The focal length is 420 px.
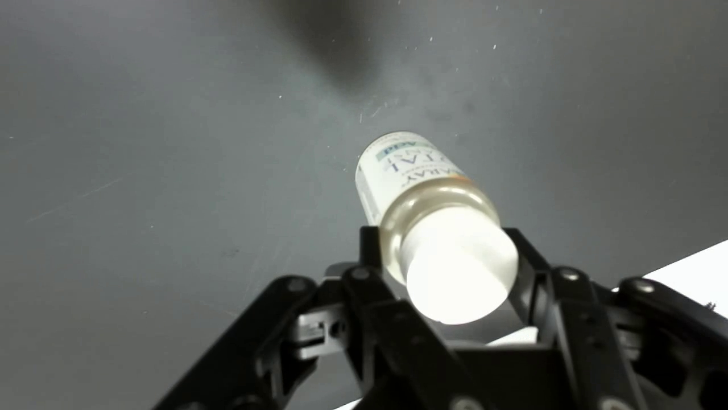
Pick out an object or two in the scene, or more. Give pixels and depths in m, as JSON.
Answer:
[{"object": "bottle", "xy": [410, 165], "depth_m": 0.174}]

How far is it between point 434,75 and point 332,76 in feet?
0.293

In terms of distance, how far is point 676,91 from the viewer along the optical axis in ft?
1.313

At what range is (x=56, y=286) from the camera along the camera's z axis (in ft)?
1.400

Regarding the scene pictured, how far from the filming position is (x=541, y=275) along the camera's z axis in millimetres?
130

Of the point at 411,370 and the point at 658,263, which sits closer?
the point at 411,370

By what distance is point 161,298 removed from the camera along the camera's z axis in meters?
0.450

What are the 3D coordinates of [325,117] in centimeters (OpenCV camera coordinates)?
(-3.7, -8.1, 37.5)

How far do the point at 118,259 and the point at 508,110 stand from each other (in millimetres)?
410

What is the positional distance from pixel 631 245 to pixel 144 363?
0.587 metres

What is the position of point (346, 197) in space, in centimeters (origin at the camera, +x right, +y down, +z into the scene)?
(-2.0, -0.9, 41.5)

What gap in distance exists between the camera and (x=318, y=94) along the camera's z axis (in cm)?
36.5

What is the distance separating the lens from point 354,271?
0.124m

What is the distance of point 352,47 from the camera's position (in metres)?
0.349

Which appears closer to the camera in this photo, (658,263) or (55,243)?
(55,243)

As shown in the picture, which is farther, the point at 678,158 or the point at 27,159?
the point at 678,158

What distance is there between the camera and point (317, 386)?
0.540 m

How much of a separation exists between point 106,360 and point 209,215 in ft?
0.770
